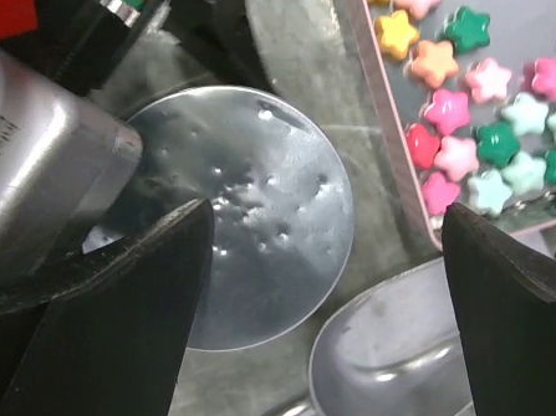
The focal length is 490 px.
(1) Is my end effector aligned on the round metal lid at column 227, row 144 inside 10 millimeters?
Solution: no
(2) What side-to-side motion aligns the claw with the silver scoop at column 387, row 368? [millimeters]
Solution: 32 millimeters to the right
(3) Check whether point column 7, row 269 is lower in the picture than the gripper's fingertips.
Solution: yes
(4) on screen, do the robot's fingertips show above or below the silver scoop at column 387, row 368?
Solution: above
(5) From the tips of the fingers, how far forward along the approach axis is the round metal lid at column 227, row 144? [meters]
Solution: about 0.02 meters
